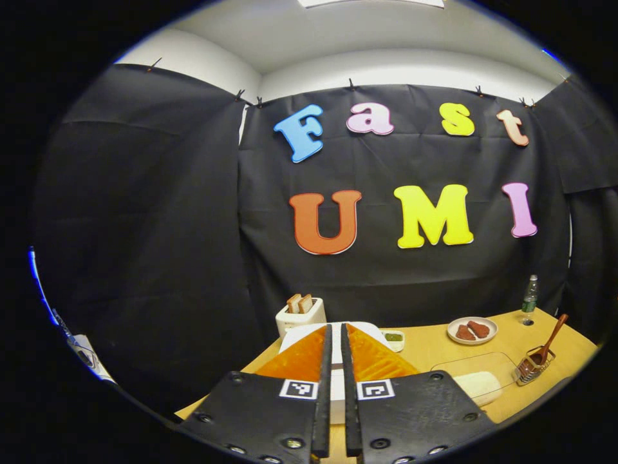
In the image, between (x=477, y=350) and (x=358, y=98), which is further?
(x=358, y=98)

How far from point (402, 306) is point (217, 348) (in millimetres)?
795

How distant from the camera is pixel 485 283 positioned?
23.12 inches

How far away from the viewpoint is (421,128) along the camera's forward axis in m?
0.708

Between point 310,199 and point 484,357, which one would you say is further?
point 310,199

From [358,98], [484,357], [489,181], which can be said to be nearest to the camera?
[484,357]

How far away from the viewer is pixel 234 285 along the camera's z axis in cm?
80.6

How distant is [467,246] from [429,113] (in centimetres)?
71.9

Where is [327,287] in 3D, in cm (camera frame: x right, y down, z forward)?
(7.1, 24.8, 78.7)

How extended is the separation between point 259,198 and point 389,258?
0.619 m

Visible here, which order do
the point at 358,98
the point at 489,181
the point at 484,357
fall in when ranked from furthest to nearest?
1. the point at 358,98
2. the point at 489,181
3. the point at 484,357

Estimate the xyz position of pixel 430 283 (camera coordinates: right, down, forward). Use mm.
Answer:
(463, 231, 671)

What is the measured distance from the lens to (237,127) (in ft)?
2.918

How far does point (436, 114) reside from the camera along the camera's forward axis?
67.2cm

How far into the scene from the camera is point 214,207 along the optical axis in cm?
78.5

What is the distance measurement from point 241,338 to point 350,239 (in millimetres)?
687

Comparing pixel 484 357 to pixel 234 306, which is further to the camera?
pixel 234 306

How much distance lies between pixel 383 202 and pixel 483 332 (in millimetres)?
673

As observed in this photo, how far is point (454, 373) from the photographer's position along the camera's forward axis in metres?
0.293

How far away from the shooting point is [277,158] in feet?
2.988

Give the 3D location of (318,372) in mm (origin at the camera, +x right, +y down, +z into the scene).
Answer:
(1, 79, 80)

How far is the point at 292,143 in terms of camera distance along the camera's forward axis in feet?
2.916

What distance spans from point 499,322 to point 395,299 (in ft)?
1.463
